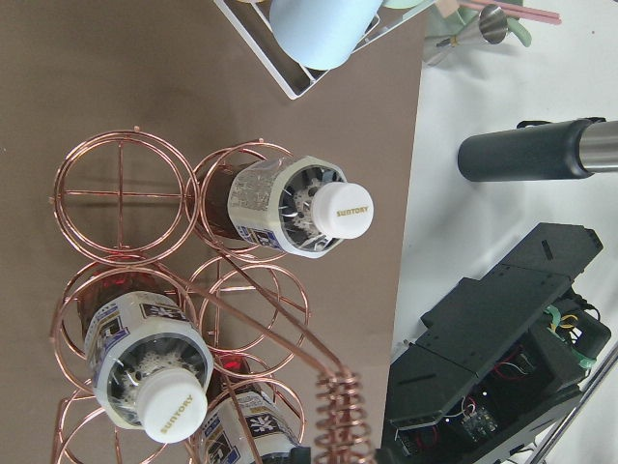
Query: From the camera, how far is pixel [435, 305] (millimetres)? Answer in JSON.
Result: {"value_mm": 674}
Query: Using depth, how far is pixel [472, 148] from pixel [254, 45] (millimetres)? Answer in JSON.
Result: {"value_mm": 370}
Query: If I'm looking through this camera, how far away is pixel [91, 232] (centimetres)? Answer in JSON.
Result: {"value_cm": 39.1}
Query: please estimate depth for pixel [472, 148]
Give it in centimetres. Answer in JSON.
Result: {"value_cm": 65.1}
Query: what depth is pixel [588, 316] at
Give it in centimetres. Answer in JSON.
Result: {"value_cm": 70.0}
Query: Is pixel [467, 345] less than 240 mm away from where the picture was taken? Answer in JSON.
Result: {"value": false}
